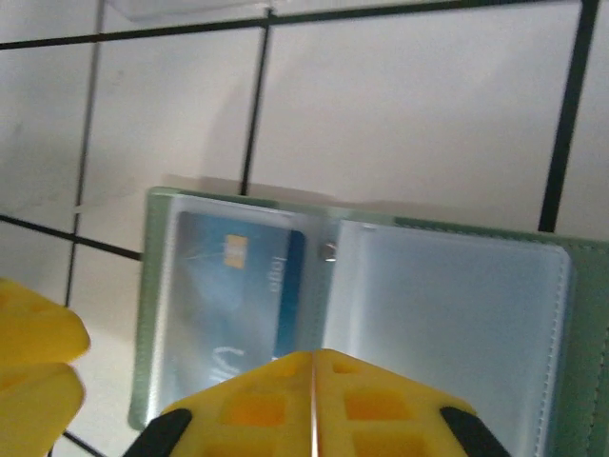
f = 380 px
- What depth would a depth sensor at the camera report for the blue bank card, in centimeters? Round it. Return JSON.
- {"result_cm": 13}
